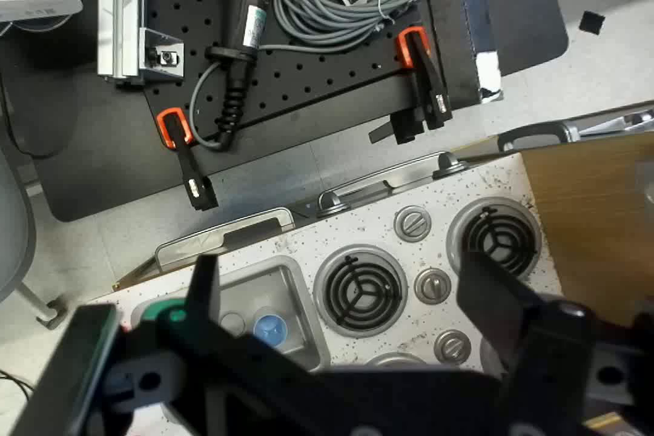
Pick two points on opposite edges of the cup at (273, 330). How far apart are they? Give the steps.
Real size: about 5.3 cm
Edges: (256, 320), (286, 337)
Size in the image = sqrt((286 - 256)^2 + (337 - 320)^2) = 34 px
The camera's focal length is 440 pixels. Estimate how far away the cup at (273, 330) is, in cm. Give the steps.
Depth = focal length * real size / size in the image = 440 * 5.3 / 34 = 68.6 cm
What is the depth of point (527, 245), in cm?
62.2
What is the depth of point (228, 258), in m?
0.629
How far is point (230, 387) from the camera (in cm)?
8.8
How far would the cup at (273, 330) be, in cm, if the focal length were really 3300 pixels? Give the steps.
Depth = focal length * real size / size in the image = 3300 * 5.3 / 34 = 514.4 cm
